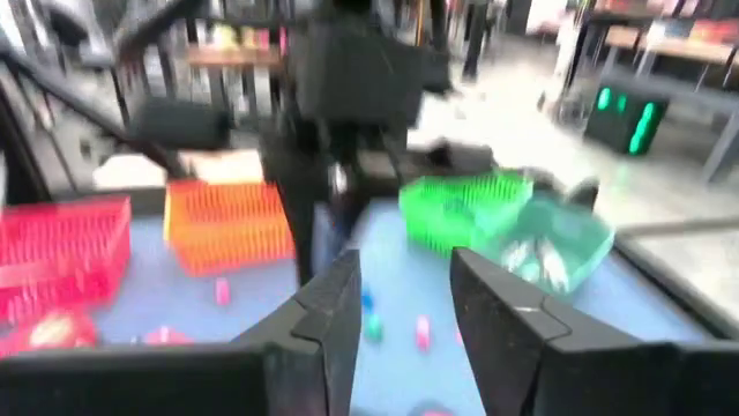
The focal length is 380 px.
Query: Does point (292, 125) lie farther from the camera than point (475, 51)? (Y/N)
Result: N
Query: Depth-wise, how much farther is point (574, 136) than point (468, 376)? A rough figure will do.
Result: Approx. 288 cm
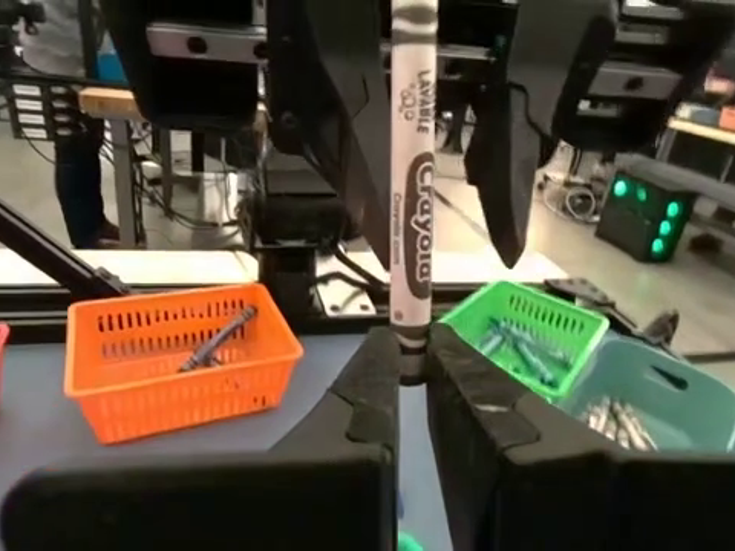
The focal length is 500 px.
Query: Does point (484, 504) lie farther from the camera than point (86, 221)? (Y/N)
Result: N
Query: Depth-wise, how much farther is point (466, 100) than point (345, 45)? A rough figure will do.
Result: Approx. 5 cm
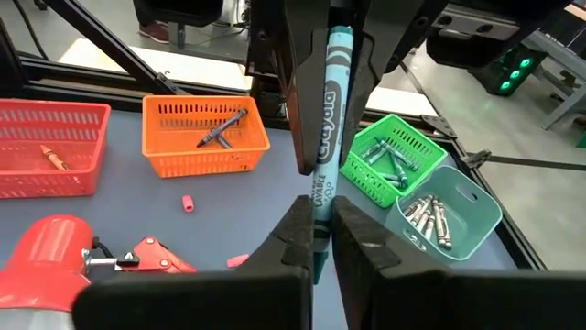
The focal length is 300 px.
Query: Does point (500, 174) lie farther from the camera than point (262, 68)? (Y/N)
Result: Y
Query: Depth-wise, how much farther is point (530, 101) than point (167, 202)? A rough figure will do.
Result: Approx. 261 cm
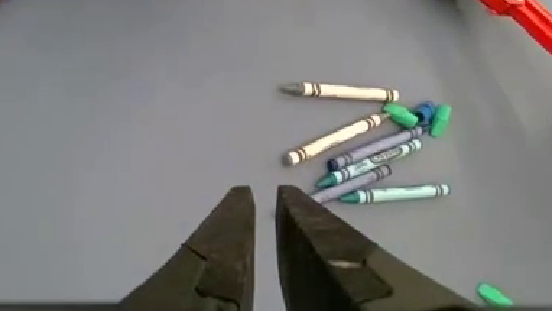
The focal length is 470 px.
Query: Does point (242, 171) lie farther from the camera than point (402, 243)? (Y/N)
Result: N
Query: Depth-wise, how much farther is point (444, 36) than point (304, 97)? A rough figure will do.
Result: Approx. 6 cm
